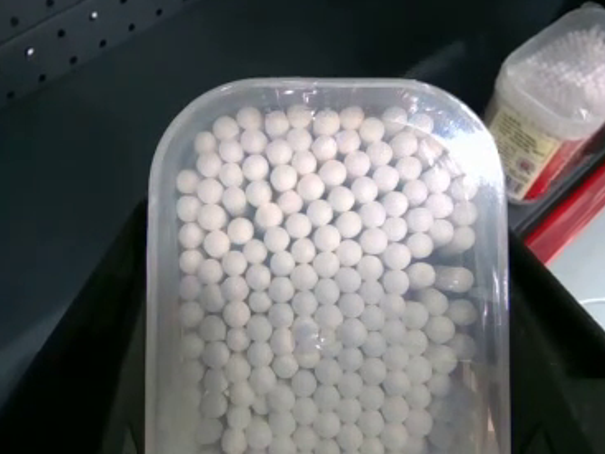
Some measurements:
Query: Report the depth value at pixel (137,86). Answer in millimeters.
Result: approx. 370 mm
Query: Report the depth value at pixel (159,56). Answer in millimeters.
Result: approx. 386 mm
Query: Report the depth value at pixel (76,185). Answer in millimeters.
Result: approx. 331 mm
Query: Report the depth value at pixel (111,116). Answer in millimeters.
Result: approx. 356 mm
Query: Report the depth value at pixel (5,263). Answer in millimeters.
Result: approx. 302 mm
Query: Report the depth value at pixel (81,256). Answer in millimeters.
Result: approx. 310 mm
